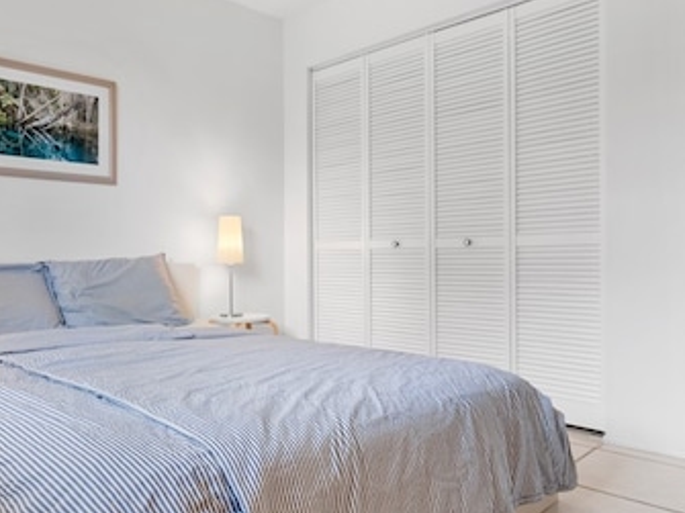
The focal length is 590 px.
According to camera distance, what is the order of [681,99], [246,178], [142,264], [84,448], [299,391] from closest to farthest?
[84,448] < [299,391] < [681,99] < [142,264] < [246,178]

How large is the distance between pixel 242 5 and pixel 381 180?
1659mm

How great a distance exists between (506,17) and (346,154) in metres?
1.38

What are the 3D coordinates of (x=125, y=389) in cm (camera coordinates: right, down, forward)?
(-57, 34, 152)

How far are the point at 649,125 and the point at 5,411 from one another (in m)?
2.75

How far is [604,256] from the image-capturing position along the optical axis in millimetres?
2901

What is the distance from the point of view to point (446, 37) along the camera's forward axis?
356cm

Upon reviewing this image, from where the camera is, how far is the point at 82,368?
177 centimetres

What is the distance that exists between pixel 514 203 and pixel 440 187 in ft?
1.66

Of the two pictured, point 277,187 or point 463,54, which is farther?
point 277,187

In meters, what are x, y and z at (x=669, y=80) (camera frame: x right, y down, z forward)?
(1.43, -0.78, 2.67)

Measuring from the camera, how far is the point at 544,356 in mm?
3180

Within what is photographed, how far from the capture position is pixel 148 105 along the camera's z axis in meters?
3.62

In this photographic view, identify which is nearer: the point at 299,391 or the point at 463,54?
the point at 299,391

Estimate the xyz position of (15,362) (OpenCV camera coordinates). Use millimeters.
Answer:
(-1055, 340, 1851)

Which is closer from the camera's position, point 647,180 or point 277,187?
point 647,180

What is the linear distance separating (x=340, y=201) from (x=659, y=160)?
2.06 meters

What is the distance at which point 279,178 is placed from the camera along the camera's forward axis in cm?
444

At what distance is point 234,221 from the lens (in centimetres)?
390

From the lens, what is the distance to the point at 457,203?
11.6 ft

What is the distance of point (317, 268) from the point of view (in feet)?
14.3

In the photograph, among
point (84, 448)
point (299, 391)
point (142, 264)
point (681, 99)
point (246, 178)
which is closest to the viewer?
point (84, 448)

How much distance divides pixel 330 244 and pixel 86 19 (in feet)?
7.00
